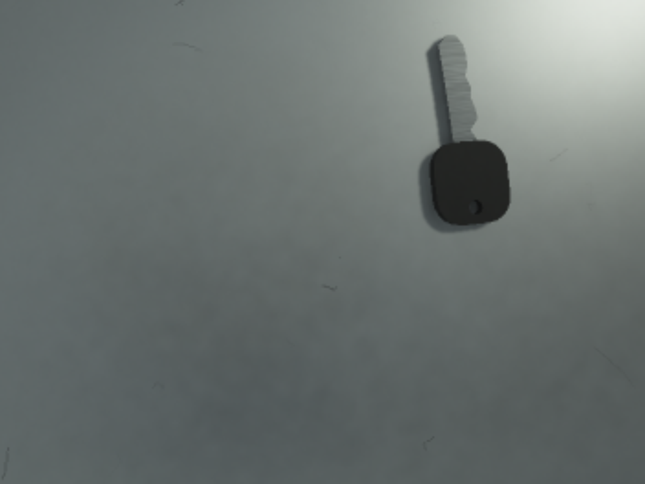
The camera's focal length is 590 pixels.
How far is the surface at [330, 429] away from the key @ [466, 156]? I need it in meters. Leave out the unit.
0.08
Find the depth of the key @ [466, 156]. I need it in meters. Leave out the unit.
0.16
In this picture, how far from the camera is the surface at [330, 429]? I need it in meters. Leave out the unit.
0.16
How far away from the viewer does the surface at [109, 330] sit? I need it in meters. Leave out the unit.
0.15
depth of the surface at [334, 41]
I need it in meters. Leave out the unit.
0.15
